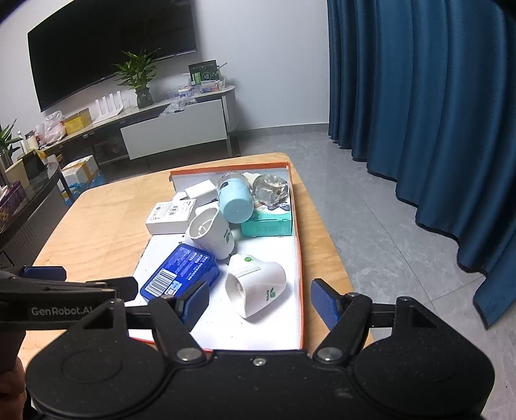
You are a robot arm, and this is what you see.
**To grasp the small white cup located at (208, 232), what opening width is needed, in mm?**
62 millimetres

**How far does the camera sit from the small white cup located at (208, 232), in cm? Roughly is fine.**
28 centimetres

